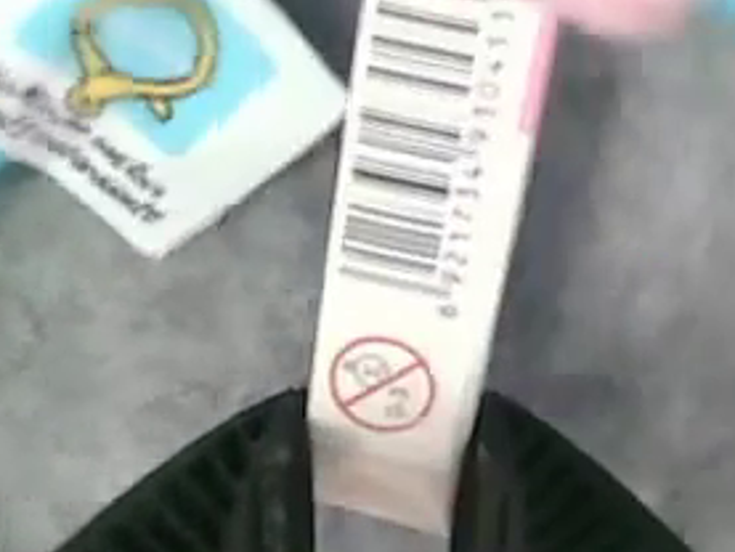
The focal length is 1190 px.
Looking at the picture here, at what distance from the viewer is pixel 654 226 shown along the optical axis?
0.395 ft

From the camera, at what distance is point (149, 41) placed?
0.106 m

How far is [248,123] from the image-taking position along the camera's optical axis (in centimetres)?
11.0

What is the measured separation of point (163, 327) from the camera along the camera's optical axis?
0.127 m

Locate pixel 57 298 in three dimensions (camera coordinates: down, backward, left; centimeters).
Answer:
(0.2, -12.6, 3.2)

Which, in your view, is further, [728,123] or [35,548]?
[35,548]

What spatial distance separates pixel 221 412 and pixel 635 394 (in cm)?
4.5

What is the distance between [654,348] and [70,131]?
0.208 feet

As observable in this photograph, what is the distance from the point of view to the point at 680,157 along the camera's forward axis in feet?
0.384

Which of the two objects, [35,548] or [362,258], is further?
[35,548]

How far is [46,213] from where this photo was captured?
0.122 m

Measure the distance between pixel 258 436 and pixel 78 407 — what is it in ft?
0.076

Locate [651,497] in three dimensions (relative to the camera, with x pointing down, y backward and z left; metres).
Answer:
(0.025, -0.136, -0.032)

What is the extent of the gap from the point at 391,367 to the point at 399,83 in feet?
0.094

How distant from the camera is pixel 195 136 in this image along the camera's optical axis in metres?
0.111

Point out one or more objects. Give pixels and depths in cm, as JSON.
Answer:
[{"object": "white barcode tag", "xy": [423, 221], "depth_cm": 10.8}, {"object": "square label", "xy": [112, 75], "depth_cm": 10.8}]

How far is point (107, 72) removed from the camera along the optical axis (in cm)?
10.8
